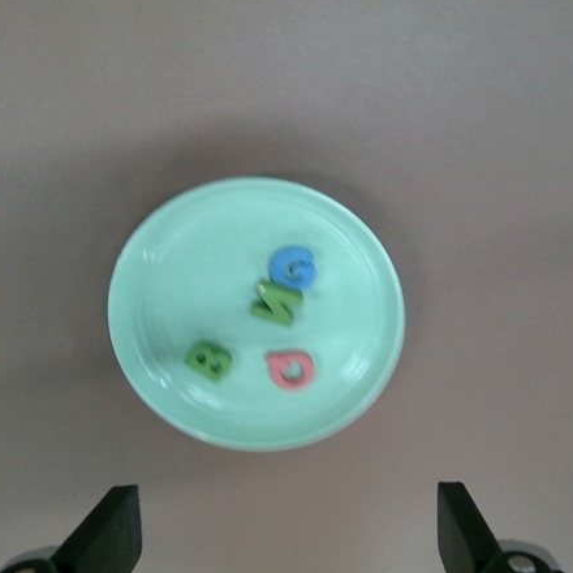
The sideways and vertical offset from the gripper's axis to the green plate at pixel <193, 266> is 76 millimetres left and 67 millimetres up.
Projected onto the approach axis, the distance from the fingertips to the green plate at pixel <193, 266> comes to 191 millimetres.
